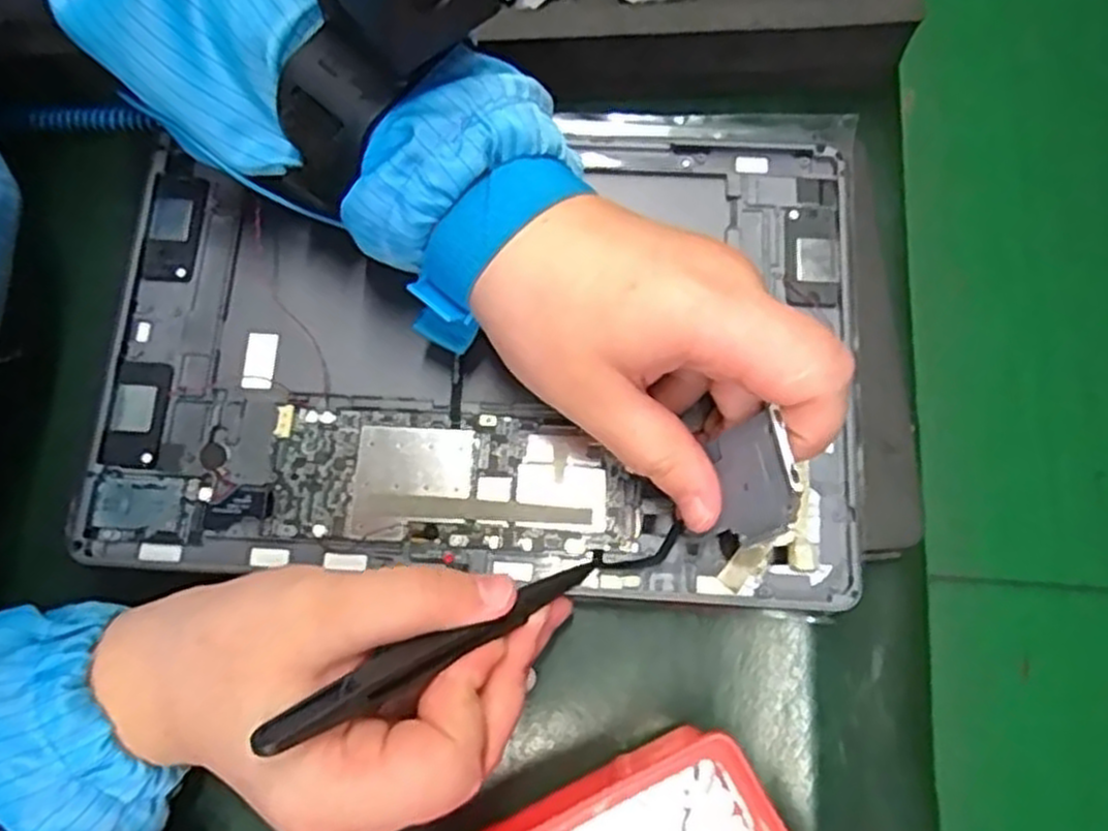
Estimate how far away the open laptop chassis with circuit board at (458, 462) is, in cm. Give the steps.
Edges: (95, 423), (853, 419)
Real span ≈ 26.5 cm
Apparent span = √((853 − 95)² + (423 − 419)²) = 758 px
Focal length ≈ 810 px
Distance = focal length × real span / apparent span = 810 × 26.5 / 758 = 28.3 cm
